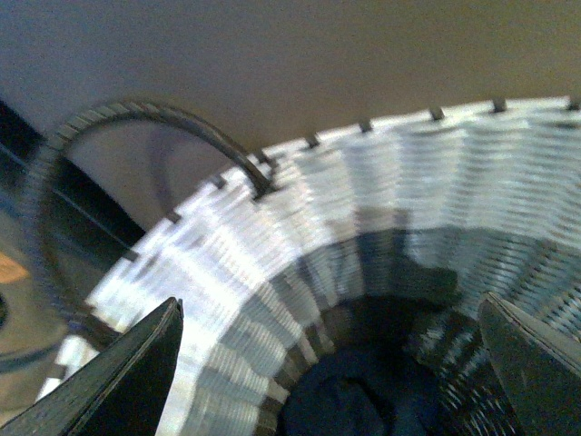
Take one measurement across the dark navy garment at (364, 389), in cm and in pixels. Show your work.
Actual size ≈ 17.0 cm
Opposite edges: (291, 389), (436, 389)
Size in the image = 436 − 291 = 145 px
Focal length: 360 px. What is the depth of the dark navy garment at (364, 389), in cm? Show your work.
Distance = focal length × actual size / size in the image = 360 × 17.0 / 145 = 42.2 cm
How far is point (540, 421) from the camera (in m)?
0.076
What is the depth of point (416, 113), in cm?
22.6
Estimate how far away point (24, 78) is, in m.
0.203
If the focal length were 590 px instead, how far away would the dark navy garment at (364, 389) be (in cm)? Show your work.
Distance = focal length × actual size / size in the image = 590 × 17.0 / 145 = 69.2 cm
